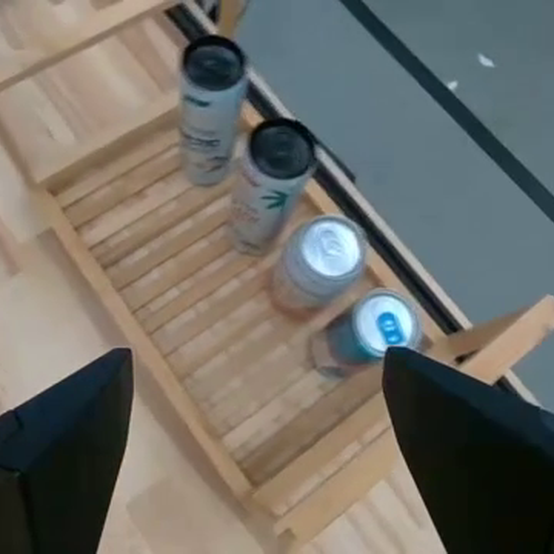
Q1. Trimming the picture from its right side, which would disappear sooner: the Spindrift can located at (x=213, y=60) or the blue-bodied can located at (x=377, y=325)?
A1. The blue-bodied can

Q2. A horizontal scan of the image sees the blue-bodied can located at (x=377, y=325) before the Spindrift can located at (x=213, y=60). At which edge, right or left, does the scan finish?
A2. Left

